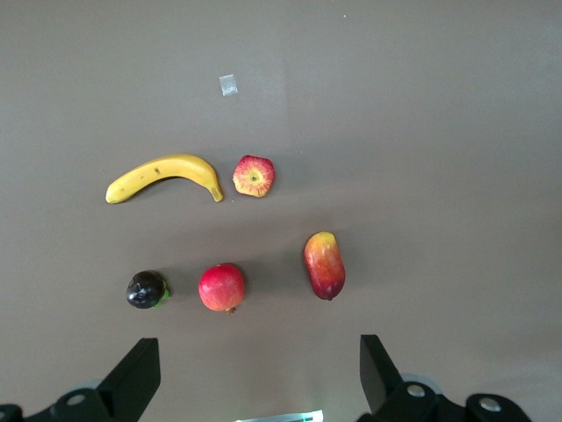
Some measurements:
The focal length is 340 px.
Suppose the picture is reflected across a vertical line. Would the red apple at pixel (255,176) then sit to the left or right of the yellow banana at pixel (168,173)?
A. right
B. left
B.
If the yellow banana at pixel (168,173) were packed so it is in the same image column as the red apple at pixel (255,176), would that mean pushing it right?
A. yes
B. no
A.
